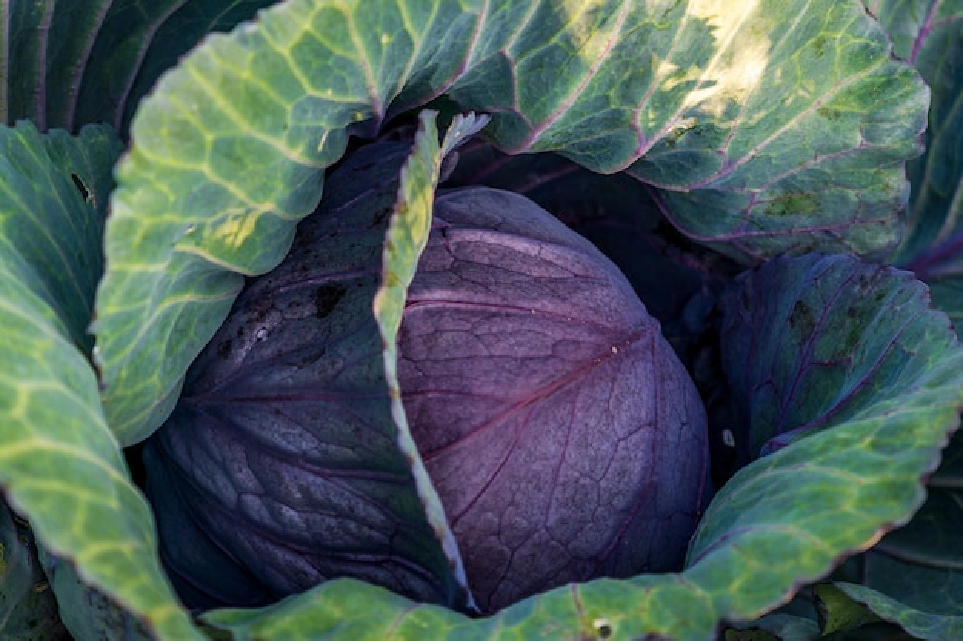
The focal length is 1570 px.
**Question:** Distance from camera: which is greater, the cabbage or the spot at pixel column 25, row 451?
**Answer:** the cabbage

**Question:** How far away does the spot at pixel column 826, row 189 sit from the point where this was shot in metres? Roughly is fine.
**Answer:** about 0.54 m

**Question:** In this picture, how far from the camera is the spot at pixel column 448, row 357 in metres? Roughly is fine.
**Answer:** about 0.47 m

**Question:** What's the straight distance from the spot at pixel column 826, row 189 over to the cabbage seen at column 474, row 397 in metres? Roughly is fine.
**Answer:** about 0.16 m

